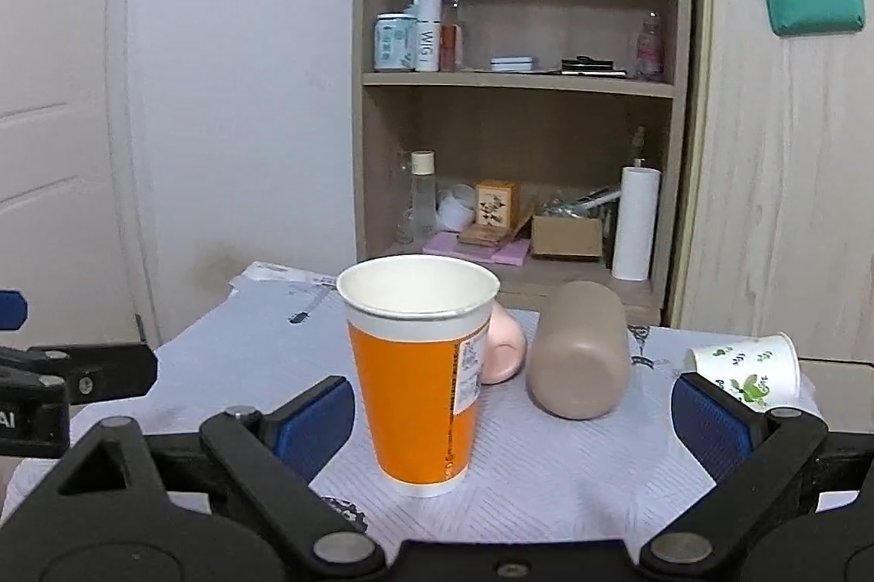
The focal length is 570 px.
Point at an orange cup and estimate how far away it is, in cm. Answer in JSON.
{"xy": [413, 375], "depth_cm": 28.8}
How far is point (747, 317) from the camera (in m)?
0.747
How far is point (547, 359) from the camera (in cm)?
39.6
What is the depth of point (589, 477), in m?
0.350
